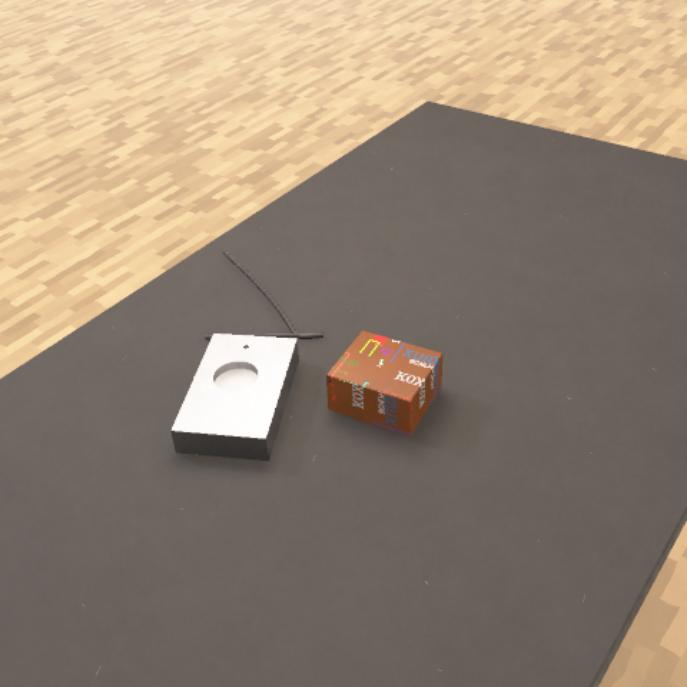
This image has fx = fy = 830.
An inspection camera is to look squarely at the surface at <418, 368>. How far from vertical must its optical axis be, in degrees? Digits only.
0
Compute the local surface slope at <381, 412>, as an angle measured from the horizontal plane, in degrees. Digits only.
90
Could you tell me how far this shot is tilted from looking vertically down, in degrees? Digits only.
52
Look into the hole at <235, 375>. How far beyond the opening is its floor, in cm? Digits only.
1
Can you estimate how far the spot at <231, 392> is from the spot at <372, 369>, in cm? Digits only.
13
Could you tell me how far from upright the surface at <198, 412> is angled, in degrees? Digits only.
90
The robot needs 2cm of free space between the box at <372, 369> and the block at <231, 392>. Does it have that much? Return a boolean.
True
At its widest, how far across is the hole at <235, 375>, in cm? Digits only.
4
